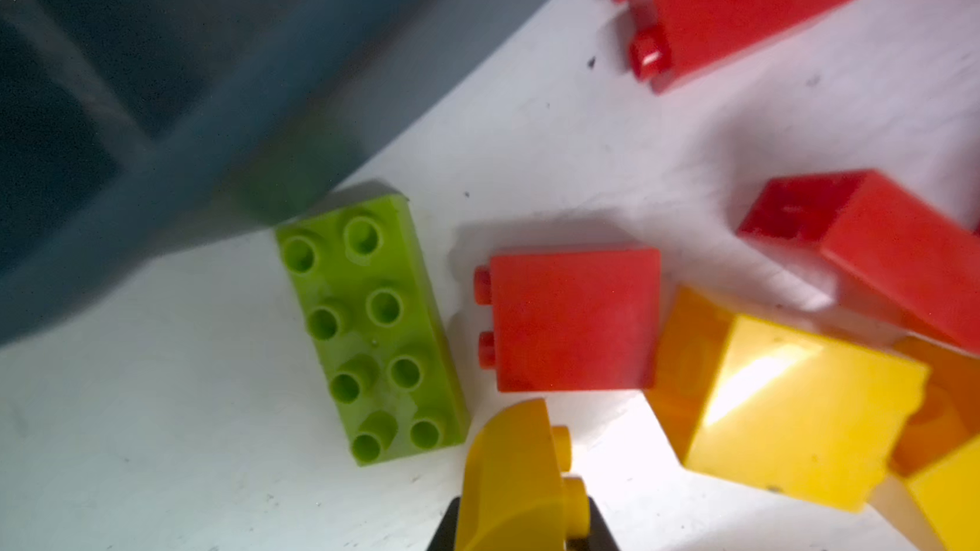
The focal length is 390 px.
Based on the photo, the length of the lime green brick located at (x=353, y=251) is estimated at 6.2cm.
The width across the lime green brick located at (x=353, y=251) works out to 3.3cm.
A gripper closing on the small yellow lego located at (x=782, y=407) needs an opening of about 3.2cm.
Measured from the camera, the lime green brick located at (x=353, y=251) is 9.2cm away.
